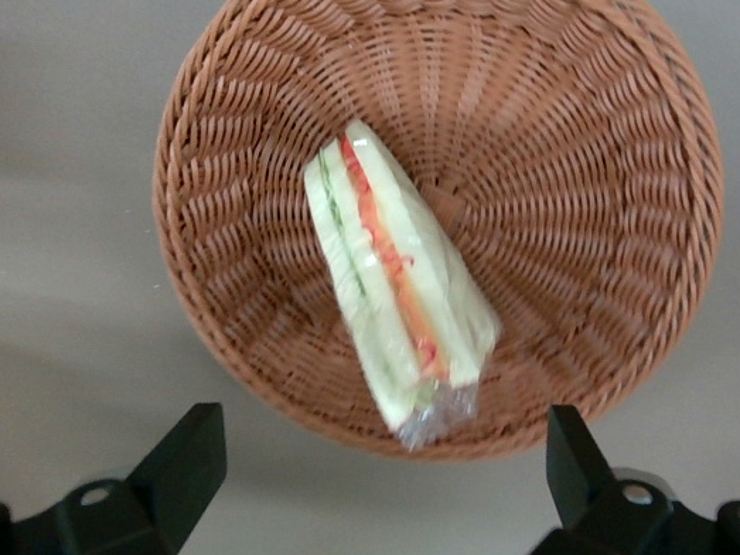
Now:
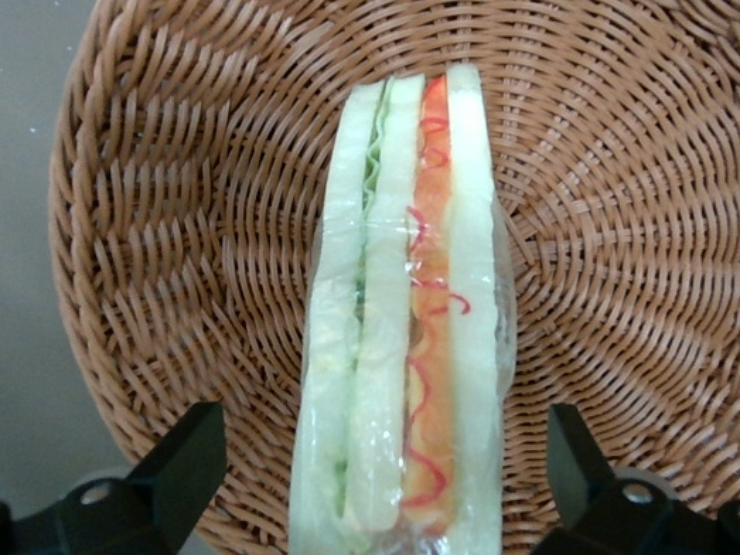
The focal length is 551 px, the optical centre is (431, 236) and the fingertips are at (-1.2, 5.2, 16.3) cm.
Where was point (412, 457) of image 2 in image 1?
[416, 347]
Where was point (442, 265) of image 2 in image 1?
[390, 245]
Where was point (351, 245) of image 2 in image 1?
[343, 260]
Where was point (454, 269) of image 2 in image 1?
[397, 244]
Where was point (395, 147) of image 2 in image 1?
[340, 193]
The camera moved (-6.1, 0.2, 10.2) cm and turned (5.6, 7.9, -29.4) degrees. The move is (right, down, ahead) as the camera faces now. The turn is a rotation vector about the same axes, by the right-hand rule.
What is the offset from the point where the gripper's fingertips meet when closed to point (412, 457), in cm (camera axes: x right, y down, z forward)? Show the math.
Match in image 1: (416, 347)
Lens distortion: small
Without the rotation = (416, 347) rotated by (-5.6, -7.9, 29.4) degrees = (272, 362)
Disparity in x = 272 − 412 = -140 px
Pixels from centre = 272 − 431 = -159 px
Depth = (focal length × move right − pixels from centre × move ahead) ÷ disparity = (551 × (-6.1) − (-159) × 10.2) ÷ (-140) = (-3361.1 − (-1621.8)) ÷ (-140) = -1739.3 ÷ (-140) = 12.4 cm
Right of the camera = (x − centre x) × depth ÷ focal length = (412 − 431) × 12.4 ÷ 551 = -0.4 cm
Down from the camera = (y − centre y) × depth ÷ focal length = (457 − 236) × 12.4 ÷ 551 = 5.0 cm
Offset = (right, down, depth) − fingertips = (-0.4, 5.0, 12.4) − (-1.2, 5.2, 16.3) = (0.8, -0.2, -3.9) cm
Between the fingers? maybe
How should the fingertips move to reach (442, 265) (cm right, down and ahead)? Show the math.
Match in image 1: (390, 245)
Lens distortion: small
Without the rotation = (390, 245) rotated by (-5.6, -7.9, 29.4) degrees = (302, 256)
Disparity in x = 302 − 442 = -140 px
Pixels from centre = 302 − 431 = -129 px
Depth = (focal length × move right − pixels from centre × move ahead) ÷ disparity = (551 × (-6.1) − (-129) × 10.2) ÷ (-140) = (-3361.1 − (-1315.8)) ÷ (-140) = -2045.3 ÷ (-140) = 14.6 cm
Right of the camera = (x − centre x) × depth ÷ focal length = (442 − 431) × 14.6 ÷ 551 = 0.3 cm
Down from the camera = (y − centre y) × depth ÷ focal length = (265 − 236) × 14.6 ÷ 551 = 0.8 cm
Offset = (right, down, depth) − fingertips = (0.3, 0.8, 14.6) − (-1.2, 5.2, 16.3) = (1.5, -4.4, -1.7) cm
Between the fingers? no
